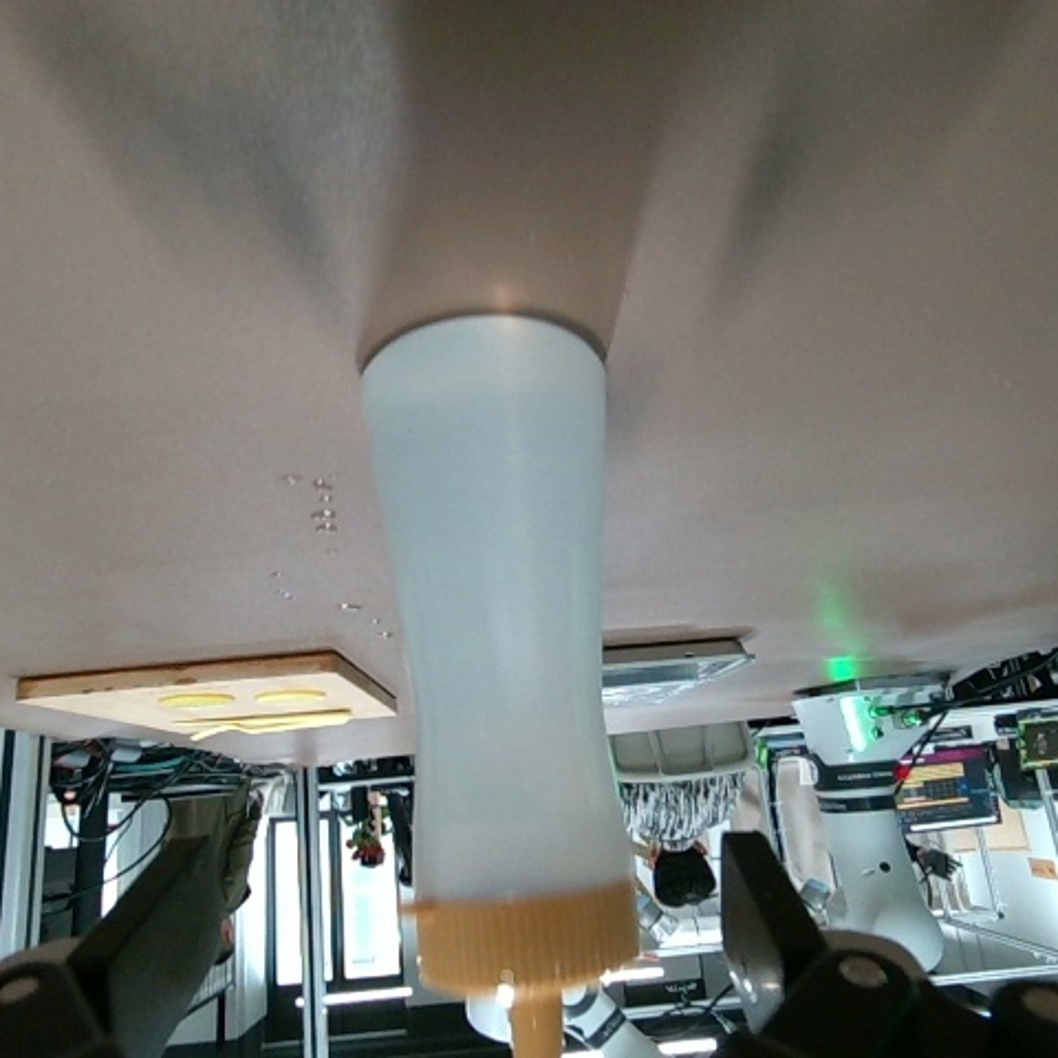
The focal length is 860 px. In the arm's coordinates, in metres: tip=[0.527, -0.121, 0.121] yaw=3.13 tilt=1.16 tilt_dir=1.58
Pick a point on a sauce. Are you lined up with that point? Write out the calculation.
Sauce: pixel (490, 660)
Going straight down, the gripper lands at: (441, 276)
Gap right in the picture ≈ 0.005 m
Gap up in the picture ≈ -0.026 m
Picture right, in the arm's axes = (cos(yaw), sin(yaw)) = (cos(3.13), sin(3.13)) = (-1.000, 0.012)
Picture up, in the arm's axes = (-sin(yaw), cos(yaw)) = (-0.012, -1.000)
Move = gap right · picture right + gap up · picture up = 0.005 · (-1.000, 0.012) + (-0.026) · (-0.012, -1.000) = (-0.005, 0.026) m
Target = tip + move = (0.527, -0.121) + (-0.005, 0.026) = (0.522, -0.095) m
Length of the move = √((-0.005)² + 0.026²) = 0.026 m
Lined up (within 0.02 m)? 0.026 ≥ 0.02, so no
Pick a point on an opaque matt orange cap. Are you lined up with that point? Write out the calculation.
Opaque matt orange cap: pixel (503, 942)
Going straight down, the gripper lands at: (441, 276)
Gap right in the picture ≈ 0.004 m
Gap up in the picture ≈ -0.025 m
Picture right, in the arm's axes = (cos(yaw), sin(yaw)) = (cos(3.13), sin(3.13)) = (-1.000, 0.012)
Picture up, in the arm's axes = (-sin(yaw), cos(yaw)) = (-0.012, -1.000)
Move = gap right · picture right + gap up · picture up = 0.004 · (-1.000, 0.012) + (-0.025) · (-0.012, -1.000) = (-0.004, 0.025) m
Target = tip + move = (0.527, -0.121) + (-0.004, 0.025) = (0.523, -0.096) m
Length of the move = √((-0.004)² + 0.025²) = 0.025 m
Lined up (within 0.02 m)? 0.025 ≥ 0.02, so no
